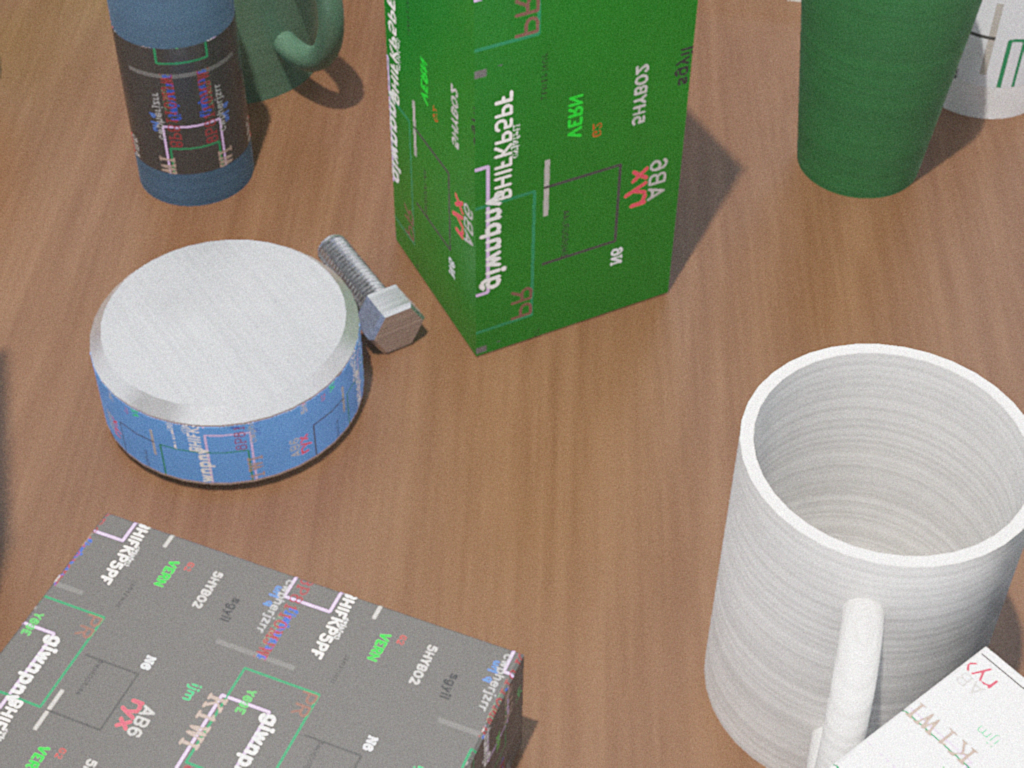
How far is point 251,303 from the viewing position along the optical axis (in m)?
0.54

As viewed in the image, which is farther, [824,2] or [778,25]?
[778,25]

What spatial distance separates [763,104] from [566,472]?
0.706ft

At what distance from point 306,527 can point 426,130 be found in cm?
13.4

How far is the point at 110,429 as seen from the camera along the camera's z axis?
0.54 meters

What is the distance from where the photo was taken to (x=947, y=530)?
46.4cm

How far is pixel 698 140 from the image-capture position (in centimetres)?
65.9

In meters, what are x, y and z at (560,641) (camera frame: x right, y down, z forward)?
(0.014, 0.075, 0.489)

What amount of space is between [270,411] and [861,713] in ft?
0.69

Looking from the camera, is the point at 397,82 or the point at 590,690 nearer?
the point at 590,690

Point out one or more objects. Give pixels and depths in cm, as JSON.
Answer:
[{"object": "can", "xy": [228, 361], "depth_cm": 51.9}]

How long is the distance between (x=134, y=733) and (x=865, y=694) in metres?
0.18

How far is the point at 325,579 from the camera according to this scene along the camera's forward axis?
0.50 meters

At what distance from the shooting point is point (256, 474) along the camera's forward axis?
1.720 ft

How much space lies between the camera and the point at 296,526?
1.702ft

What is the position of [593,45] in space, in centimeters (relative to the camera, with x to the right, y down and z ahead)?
(2.4, -10.1, 50.3)

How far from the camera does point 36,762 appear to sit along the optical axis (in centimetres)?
40.9

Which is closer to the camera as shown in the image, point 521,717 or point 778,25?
point 521,717
